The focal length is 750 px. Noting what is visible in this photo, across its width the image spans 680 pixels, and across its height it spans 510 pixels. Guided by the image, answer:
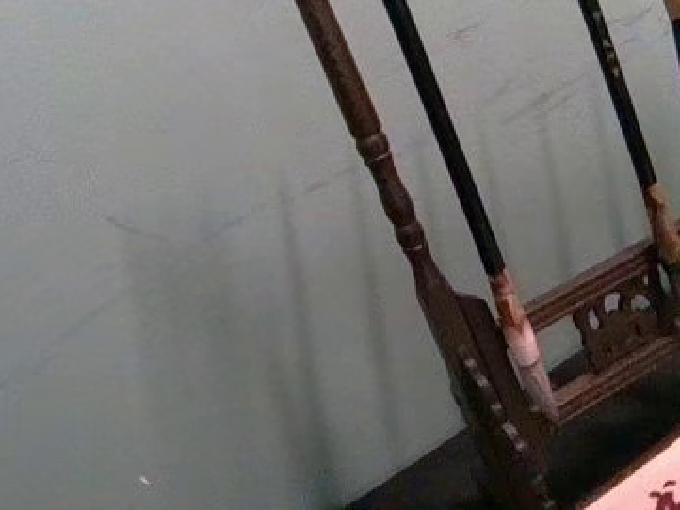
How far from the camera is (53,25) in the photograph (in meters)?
0.31

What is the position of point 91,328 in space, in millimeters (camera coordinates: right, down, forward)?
(-113, 33, 346)

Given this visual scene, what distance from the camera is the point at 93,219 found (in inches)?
13.20

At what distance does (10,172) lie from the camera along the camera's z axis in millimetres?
318

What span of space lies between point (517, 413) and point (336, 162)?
164mm

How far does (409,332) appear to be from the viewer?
0.38 m

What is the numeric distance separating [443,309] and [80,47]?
0.20 metres

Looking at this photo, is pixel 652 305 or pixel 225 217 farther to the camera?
pixel 225 217

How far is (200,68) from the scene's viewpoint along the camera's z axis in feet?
1.09

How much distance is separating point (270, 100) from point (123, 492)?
7.73 inches

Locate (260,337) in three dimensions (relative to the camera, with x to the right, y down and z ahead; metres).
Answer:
(-0.038, 0.039, 0.367)

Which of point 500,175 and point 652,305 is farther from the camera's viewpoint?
point 500,175

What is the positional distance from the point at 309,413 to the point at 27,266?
14.8 cm

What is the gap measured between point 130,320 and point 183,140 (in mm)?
87

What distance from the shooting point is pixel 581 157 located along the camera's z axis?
0.40 metres

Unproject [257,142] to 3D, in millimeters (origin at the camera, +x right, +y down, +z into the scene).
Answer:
(-39, -54, 350)

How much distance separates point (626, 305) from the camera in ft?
0.85

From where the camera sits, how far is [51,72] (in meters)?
0.31

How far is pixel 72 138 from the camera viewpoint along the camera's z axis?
12.61 inches

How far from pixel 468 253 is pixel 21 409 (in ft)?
0.70
